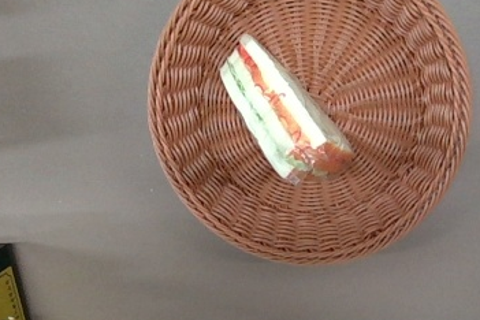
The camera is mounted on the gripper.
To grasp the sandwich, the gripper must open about 58 millimetres.
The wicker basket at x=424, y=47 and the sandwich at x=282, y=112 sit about 151 millimetres from each other.
